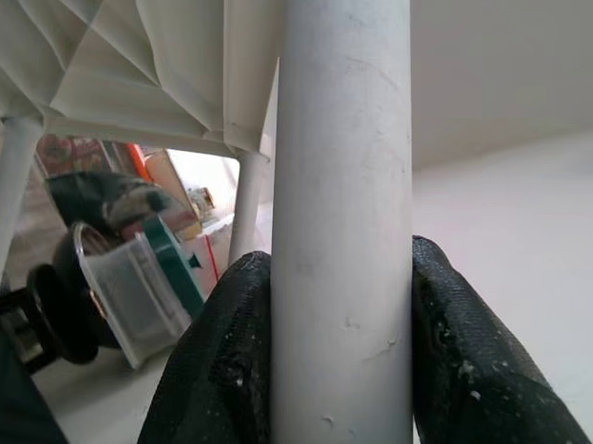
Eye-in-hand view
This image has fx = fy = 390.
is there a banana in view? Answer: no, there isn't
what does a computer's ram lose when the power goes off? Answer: the data stored in it
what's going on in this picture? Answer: a black gripper is around a pale grey pole in a close-up, with a white plastic rack and some cluttered items, including a clear tub with a green lid, off to the left.
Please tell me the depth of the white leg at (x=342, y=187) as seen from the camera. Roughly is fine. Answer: 70 millimetres
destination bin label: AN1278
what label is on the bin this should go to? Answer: it should go to the bin labelled AN1278.
